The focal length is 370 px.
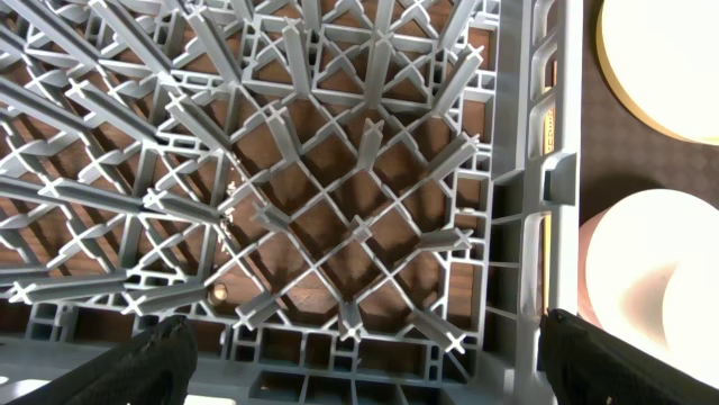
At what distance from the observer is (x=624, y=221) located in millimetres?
240

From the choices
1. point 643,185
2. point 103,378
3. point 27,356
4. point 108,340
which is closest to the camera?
point 103,378

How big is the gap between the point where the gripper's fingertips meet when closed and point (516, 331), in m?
0.17

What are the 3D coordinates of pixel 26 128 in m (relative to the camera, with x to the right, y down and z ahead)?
(-0.254, -0.056, 0.273)

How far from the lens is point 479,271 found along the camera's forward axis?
0.888 feet

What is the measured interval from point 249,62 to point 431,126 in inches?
5.86

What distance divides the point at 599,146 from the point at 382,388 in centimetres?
25.8

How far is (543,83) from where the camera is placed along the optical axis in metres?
0.24

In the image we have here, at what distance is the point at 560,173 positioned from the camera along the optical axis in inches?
8.02

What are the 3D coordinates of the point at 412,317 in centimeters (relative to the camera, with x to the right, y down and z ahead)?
(3.6, 8.2, 26.0)

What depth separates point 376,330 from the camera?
26.7cm

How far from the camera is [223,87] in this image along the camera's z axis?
0.27 meters

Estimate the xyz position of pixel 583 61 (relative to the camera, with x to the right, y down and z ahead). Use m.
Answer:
(0.189, -0.121, 0.308)

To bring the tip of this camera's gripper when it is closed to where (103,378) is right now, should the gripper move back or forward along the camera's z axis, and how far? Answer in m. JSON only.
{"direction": "back", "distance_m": 0.033}

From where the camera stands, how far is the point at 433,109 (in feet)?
0.91

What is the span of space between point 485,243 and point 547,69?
0.432ft

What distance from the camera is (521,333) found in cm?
21.4

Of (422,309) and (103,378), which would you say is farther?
(422,309)

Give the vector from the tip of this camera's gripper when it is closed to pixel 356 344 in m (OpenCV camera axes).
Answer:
(-0.003, 0.065, 0.159)

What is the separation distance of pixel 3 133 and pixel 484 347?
384 millimetres

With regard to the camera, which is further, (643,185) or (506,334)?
(643,185)

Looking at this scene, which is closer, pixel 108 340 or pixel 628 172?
pixel 108 340

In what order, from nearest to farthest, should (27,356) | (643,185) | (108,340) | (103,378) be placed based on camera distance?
(103,378) < (27,356) < (108,340) < (643,185)

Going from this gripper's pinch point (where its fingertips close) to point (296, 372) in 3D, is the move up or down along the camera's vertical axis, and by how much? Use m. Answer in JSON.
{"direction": "down", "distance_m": 0.081}

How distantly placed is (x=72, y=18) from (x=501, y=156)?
33.8 centimetres

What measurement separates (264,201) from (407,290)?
4.84 inches

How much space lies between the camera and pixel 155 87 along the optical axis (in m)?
0.28
